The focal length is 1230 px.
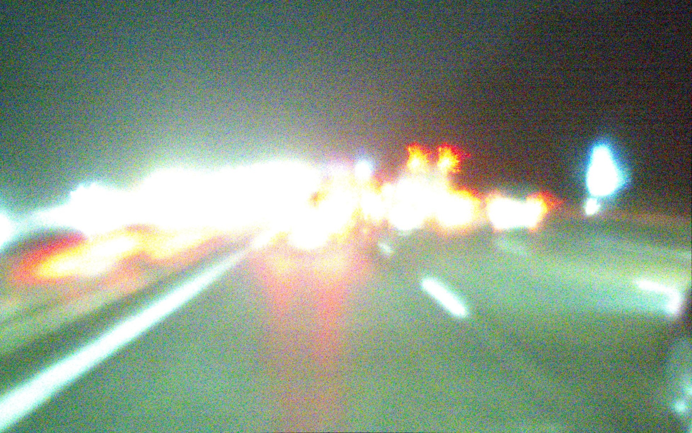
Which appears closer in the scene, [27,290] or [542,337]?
[27,290]

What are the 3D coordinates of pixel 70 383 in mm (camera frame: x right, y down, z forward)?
(-2209, 1372, 9966)

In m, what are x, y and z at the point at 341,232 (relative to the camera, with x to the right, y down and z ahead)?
(-0.04, 0.48, 29.60)

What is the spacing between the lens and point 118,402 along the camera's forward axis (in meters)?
9.09

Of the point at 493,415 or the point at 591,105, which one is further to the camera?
the point at 591,105

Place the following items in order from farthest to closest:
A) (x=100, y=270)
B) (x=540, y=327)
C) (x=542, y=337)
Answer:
(x=100, y=270) → (x=540, y=327) → (x=542, y=337)

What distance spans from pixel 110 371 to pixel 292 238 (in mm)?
18973

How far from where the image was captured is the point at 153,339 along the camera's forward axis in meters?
13.4

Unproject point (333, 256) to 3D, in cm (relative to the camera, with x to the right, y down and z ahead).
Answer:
(-24, 105, 2950)

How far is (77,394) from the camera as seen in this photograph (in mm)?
9381

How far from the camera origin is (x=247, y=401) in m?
9.11

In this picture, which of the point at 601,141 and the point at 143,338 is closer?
the point at 143,338

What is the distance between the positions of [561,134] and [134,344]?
5488cm

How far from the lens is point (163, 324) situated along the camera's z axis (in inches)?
576

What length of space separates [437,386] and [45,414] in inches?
123

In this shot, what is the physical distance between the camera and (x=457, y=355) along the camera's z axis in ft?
38.6

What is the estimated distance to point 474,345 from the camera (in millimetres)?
12313

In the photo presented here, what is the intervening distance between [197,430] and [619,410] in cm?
304

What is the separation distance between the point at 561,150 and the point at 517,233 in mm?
20169

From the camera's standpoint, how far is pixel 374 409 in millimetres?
8914

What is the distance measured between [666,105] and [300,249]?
131ft

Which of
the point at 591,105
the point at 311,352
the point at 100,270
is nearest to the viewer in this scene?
the point at 311,352

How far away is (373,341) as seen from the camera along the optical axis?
42.7ft
